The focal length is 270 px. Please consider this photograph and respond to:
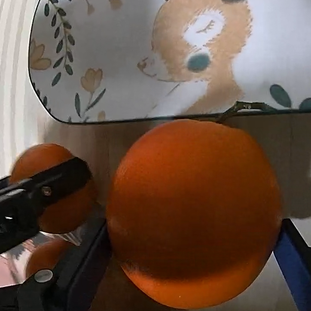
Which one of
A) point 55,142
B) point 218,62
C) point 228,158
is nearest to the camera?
point 228,158

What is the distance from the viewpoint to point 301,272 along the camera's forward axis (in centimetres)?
7.2

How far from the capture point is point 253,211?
3.39 inches

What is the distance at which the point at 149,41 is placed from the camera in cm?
15.8

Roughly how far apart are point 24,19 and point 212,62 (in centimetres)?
24.8

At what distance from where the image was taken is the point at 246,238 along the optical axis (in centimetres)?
8.5

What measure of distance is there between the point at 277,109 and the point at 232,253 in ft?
0.20

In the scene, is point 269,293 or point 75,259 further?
point 269,293

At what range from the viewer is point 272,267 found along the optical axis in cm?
13.6

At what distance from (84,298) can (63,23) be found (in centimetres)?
20.4

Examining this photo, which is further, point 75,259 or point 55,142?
point 55,142

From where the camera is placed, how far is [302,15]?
0.11m

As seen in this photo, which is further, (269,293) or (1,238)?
(269,293)

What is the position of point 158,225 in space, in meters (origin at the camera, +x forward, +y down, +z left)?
(0.089, 0.024, -0.001)

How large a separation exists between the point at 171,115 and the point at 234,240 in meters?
0.07

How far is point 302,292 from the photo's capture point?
6.9 centimetres

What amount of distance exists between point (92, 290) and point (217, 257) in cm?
4.6

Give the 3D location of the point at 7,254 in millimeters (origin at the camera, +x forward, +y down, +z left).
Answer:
(326, 141, 220)

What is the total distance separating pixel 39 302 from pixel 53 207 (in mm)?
91

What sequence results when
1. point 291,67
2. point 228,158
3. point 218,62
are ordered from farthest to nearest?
point 218,62, point 291,67, point 228,158

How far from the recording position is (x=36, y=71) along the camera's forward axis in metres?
0.20

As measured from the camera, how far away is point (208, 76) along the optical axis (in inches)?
5.32

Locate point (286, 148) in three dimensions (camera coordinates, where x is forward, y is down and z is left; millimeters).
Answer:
(128, -4, -68)
